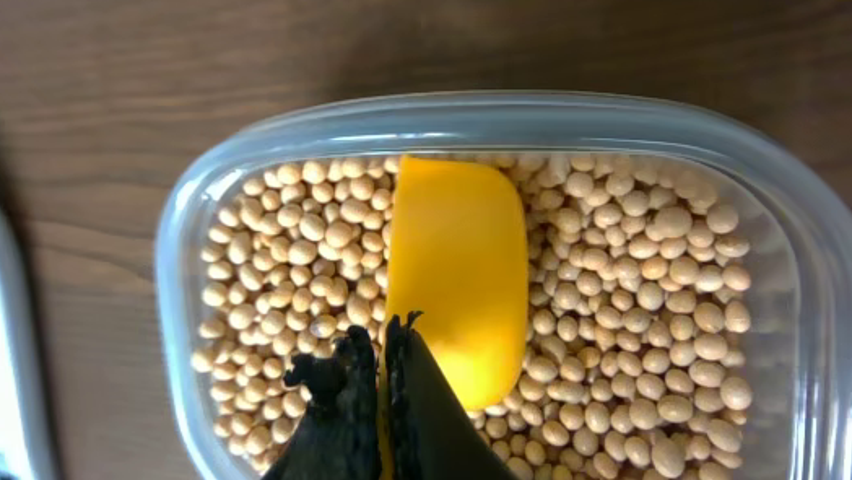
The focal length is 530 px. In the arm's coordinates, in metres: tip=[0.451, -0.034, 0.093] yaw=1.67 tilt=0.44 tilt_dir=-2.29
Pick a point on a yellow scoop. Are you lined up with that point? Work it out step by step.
Yellow scoop: at (457, 269)
Going straight down, the gripper lands at: (452, 251)
Offset right in the image ≈ 0.012 m
Offset up in the image ≈ 0.014 m (measured parallel to the ground, though from here the point appears below the landing spot)
Image right, in the arm's axes = (cos(yaw), sin(yaw)) = (cos(1.67), sin(1.67)) = (-0.099, 0.995)
Image up, in the arm's axes = (-sin(yaw), cos(yaw)) = (-0.995, -0.099)
Move = offset right * image right + offset up * image up = 0.012 * (-0.099, 0.995) + 0.014 * (-0.995, -0.099) = (-0.015, 0.011) m
Target = tip + move = (0.451, -0.034) + (-0.015, 0.011) = (0.436, -0.023) m
Distance to move = sqrt((-0.015)^2 + 0.011^2) = 0.019 m
Lined up (within 0.02 m)? 0.019 < 0.02, so yes
